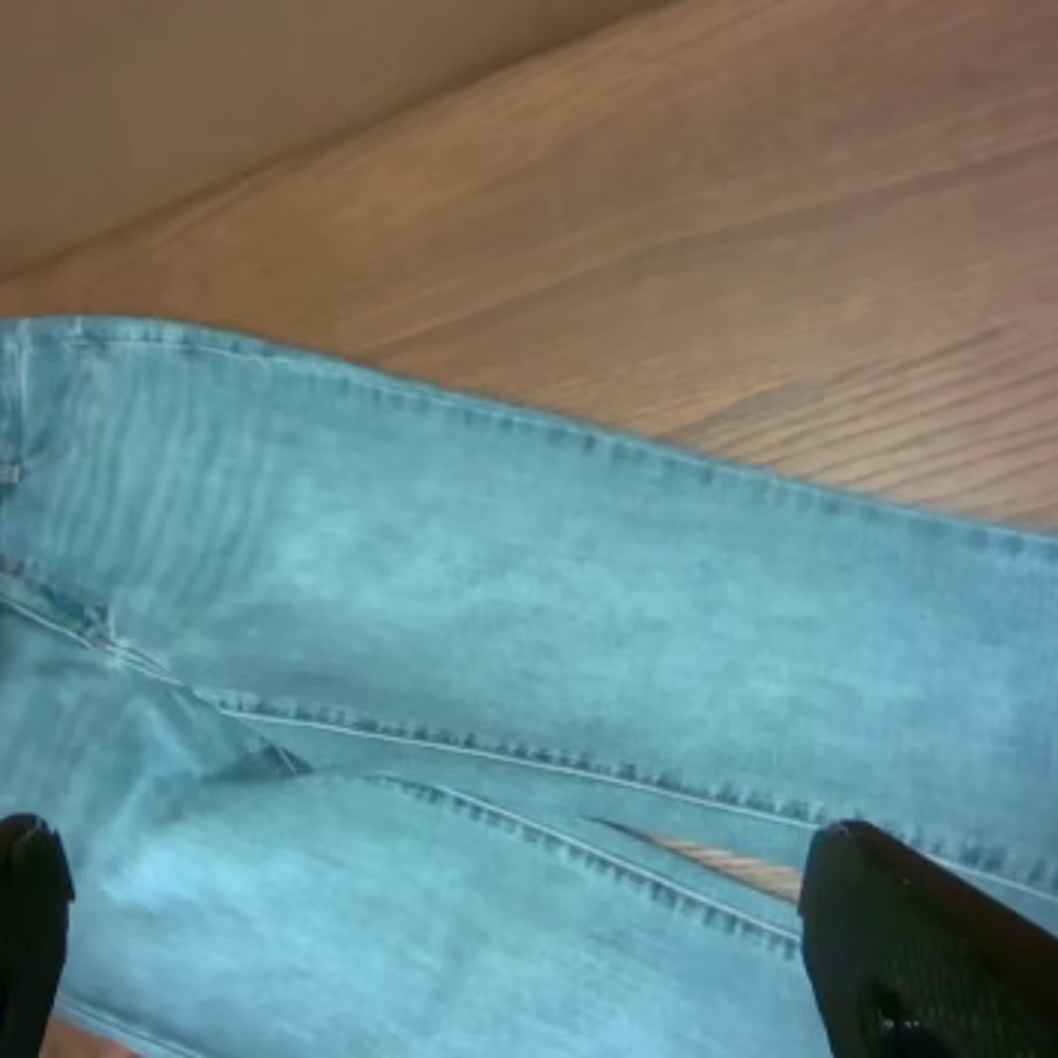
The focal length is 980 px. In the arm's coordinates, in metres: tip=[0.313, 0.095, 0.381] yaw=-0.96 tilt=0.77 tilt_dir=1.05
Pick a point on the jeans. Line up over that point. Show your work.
Jeans: at (412, 639)
Going straight down, the gripper lands at: (761, 794)
Gap right in the picture ≈ -0.179 m
Gap up in the picture ≈ 0.079 m
Picture right, in the arm's axes = (cos(yaw), sin(yaw)) = (cos(-0.96), sin(-0.96)) = (0.574, -0.819)
Picture up, in the arm's axes = (-sin(yaw), cos(yaw)) = (0.819, 0.574)
Move = gap right × picture right + gap up × picture up = -0.179 × (0.574, -0.819) + 0.079 × (0.819, 0.574) = (-0.038, 0.192) m
Target = tip + move = (0.313, 0.095) + (-0.038, 0.192) = (0.275, 0.287) m
Distance to move = √((-0.038)² + 0.192²) = 0.196 m
Lined up already (within 0.02 m)? 0.196 ≥ 0.02, so no
